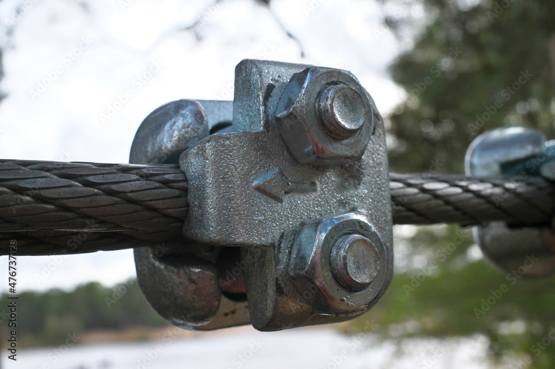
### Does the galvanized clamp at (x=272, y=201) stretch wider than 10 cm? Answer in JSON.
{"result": false}

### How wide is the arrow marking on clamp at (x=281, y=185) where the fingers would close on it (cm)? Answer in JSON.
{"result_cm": 0.8}

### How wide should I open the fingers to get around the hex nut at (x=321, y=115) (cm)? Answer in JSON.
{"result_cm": 2.3}

